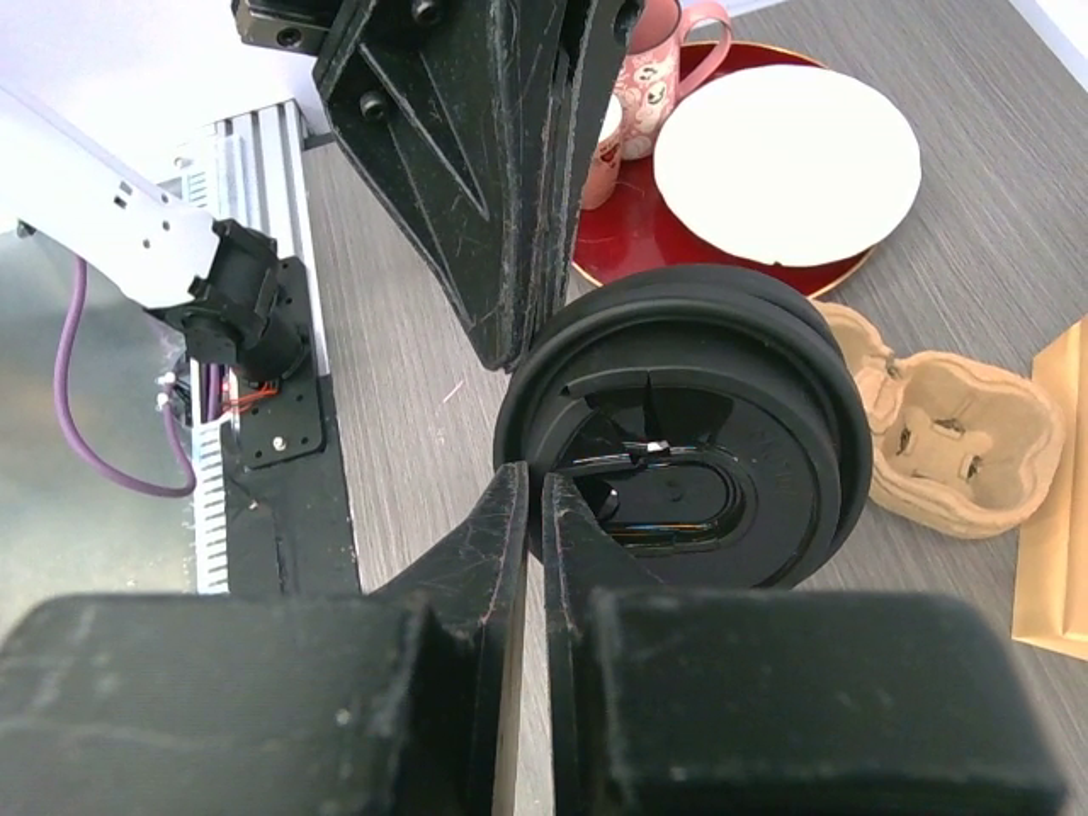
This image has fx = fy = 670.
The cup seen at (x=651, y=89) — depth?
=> 539 millimeters
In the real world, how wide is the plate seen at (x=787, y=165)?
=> 208 millimeters
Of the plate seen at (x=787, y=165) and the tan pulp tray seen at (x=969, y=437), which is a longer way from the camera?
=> the plate
